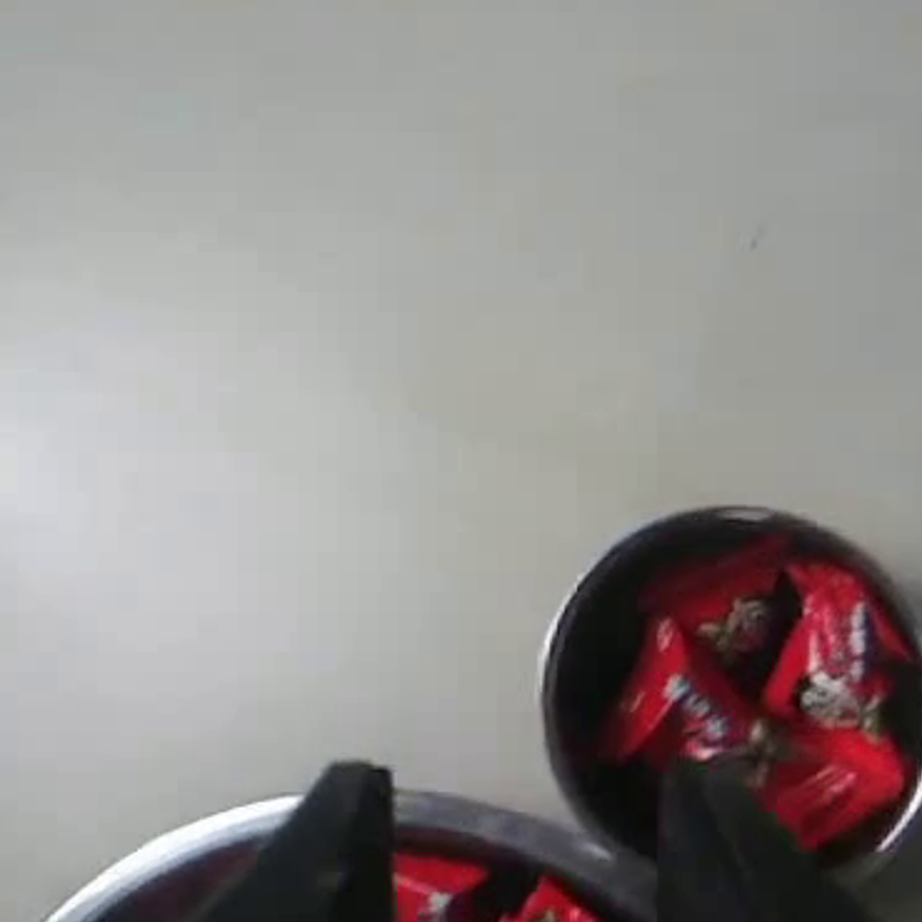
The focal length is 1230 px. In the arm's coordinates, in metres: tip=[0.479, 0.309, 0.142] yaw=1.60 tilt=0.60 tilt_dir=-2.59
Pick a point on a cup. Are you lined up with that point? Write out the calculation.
Cup: at (563, 648)
Going straight down, the gripper lands at: (754, 774)
Offset right in the picture ≈ -0.021 m
Offset up in the picture ≈ 0.025 m
Picture right, in the arm's axes = (cos(yaw), sin(yaw)) = (cos(1.60), sin(1.60)) = (-0.029, 1.000)
Picture up, in the arm's axes = (-sin(yaw), cos(yaw)) = (-1.000, -0.029)
Move = offset right × picture right + offset up × picture up = -0.021 × (-0.029, 1.000) + 0.025 × (-1.000, -0.029) = (-0.024, -0.022) m
Target = tip + move = (0.479, 0.309) + (-0.024, -0.022) = (0.455, 0.287) m
Distance to move = √((-0.024)² + (-0.022)²) = 0.033 m
Lined up (within 0.02 m)? 0.033 ≥ 0.02, so no
